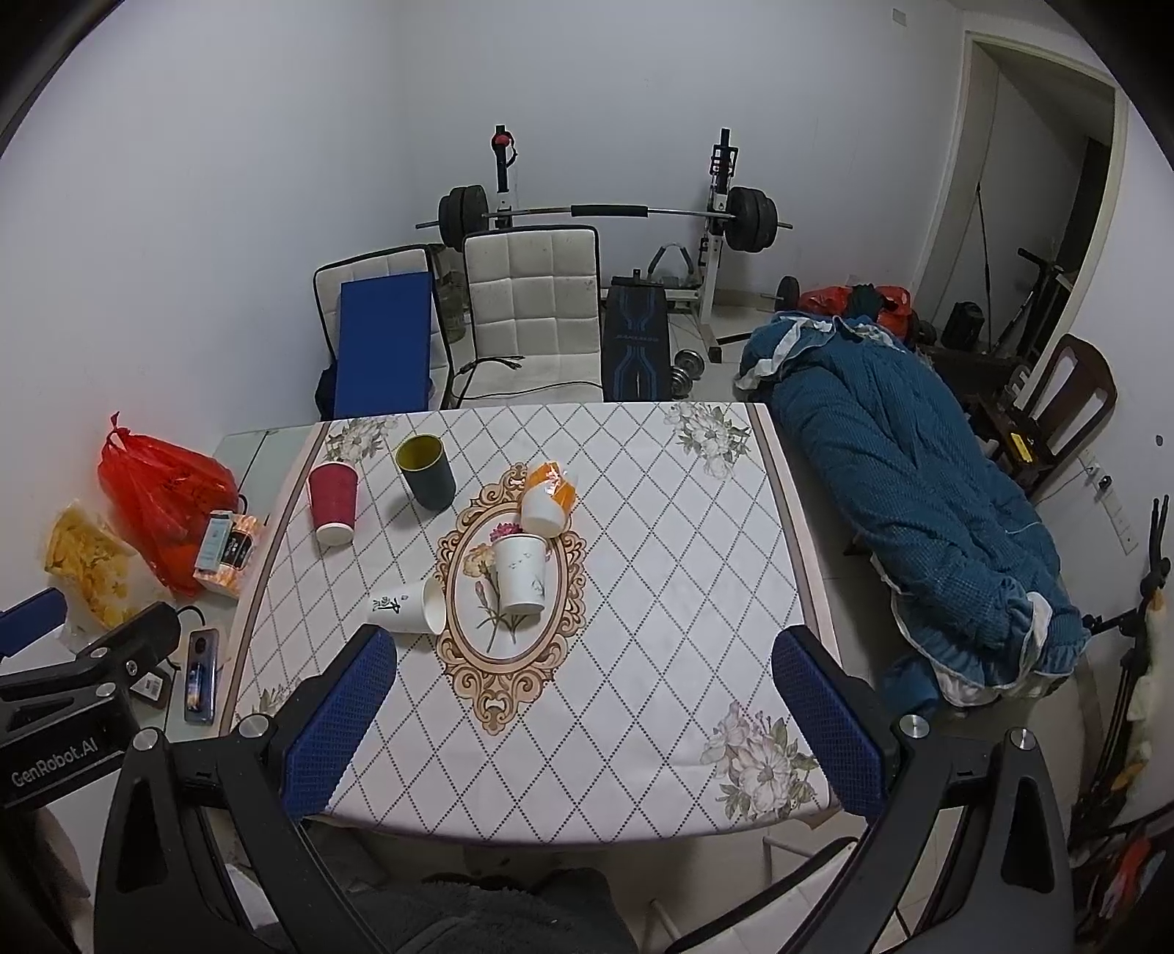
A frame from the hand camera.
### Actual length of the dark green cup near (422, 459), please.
About 0.116m.

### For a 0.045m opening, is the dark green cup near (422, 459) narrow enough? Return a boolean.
False

